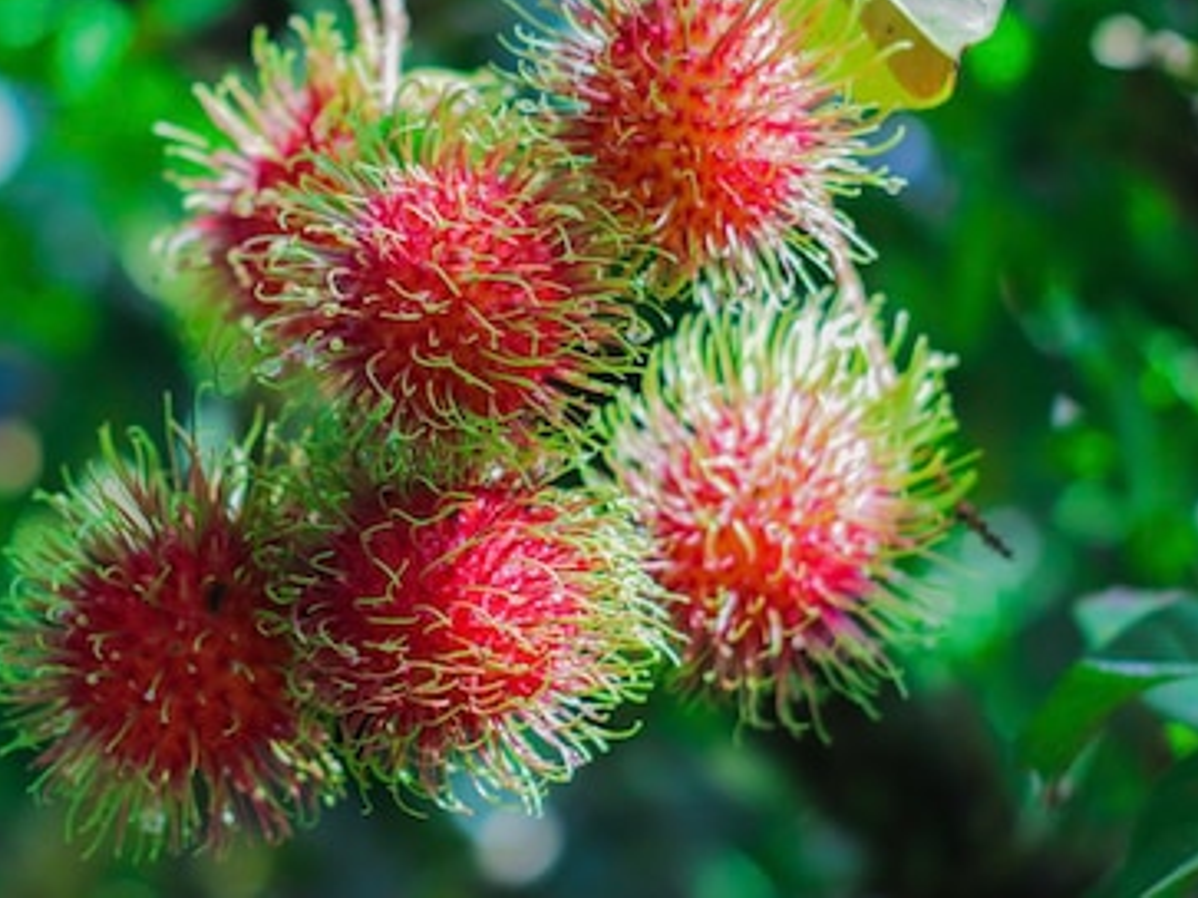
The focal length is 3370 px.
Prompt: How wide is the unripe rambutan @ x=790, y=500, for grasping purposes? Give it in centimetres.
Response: That'd be about 5.3 cm.

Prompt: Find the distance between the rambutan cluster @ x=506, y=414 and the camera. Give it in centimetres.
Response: 50.0 cm.

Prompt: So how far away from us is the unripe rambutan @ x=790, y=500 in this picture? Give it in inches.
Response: It's roughly 21.0 in from the lens.

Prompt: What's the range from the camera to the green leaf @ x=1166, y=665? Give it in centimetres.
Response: Roughly 53.6 cm from the viewpoint.

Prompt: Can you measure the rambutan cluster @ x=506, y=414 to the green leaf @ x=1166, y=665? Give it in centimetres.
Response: Around 11.9 cm, point to point.

